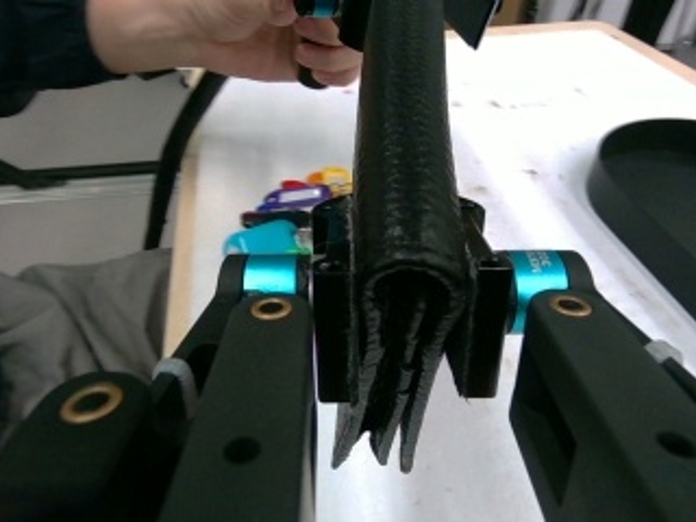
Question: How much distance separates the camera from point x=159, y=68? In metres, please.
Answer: 0.338

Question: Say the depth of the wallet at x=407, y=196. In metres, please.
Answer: 0.089

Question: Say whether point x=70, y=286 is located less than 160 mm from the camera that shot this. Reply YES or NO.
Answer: NO

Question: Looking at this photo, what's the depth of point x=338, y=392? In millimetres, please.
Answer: 95

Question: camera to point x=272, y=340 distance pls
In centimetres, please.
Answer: 6.8

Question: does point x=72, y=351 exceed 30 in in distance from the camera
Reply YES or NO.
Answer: NO

